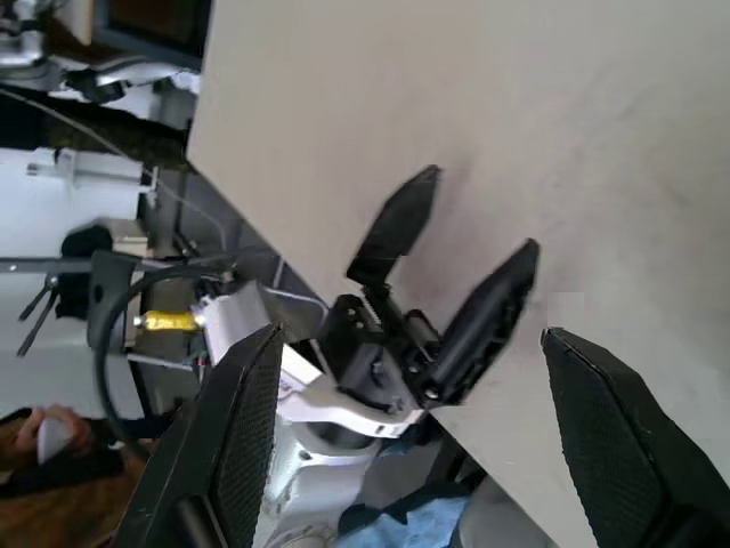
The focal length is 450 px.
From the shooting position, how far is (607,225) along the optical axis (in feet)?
0.628

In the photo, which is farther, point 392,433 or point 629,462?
point 392,433

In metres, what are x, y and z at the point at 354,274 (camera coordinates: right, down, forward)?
(-0.004, 0.001, 0.245)

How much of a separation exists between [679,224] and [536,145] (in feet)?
0.236

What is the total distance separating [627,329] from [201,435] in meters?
0.179

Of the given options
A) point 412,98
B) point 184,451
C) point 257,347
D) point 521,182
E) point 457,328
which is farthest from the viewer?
point 412,98

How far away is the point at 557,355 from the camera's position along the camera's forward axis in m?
0.097

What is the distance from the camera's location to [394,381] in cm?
20.5

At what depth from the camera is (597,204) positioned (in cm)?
19.5

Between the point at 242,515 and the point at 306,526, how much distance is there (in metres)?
0.226

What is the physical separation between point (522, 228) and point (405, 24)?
16.2cm

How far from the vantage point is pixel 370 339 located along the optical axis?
0.208m

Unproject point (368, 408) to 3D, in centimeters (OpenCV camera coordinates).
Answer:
(0.4, 6.6, 21.9)

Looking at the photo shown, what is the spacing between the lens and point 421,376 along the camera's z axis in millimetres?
190

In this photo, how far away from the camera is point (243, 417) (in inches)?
2.88

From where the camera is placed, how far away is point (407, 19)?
28.6 cm

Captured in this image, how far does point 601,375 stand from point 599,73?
16.3cm

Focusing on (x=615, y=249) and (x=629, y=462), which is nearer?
(x=629, y=462)

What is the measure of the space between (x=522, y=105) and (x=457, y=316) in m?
0.115

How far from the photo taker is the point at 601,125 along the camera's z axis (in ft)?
0.628

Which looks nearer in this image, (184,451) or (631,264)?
(184,451)

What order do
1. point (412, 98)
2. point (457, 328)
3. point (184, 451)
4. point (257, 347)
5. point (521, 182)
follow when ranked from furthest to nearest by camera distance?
point (412, 98) > point (521, 182) > point (457, 328) > point (257, 347) > point (184, 451)

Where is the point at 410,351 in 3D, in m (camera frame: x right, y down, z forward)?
(0.023, 0.036, 0.208)
